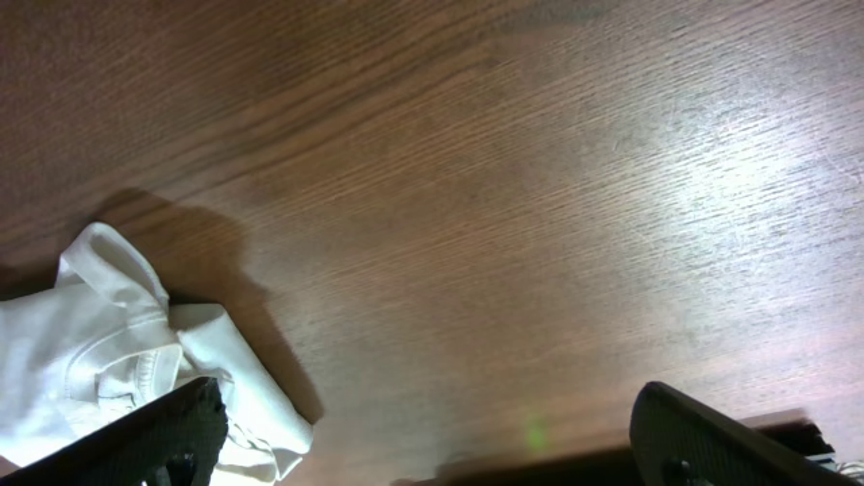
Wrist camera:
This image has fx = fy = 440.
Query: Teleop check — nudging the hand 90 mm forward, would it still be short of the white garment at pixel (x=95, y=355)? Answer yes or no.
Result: yes
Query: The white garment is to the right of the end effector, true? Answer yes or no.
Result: no
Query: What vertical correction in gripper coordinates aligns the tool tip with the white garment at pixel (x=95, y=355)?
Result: down 97 mm
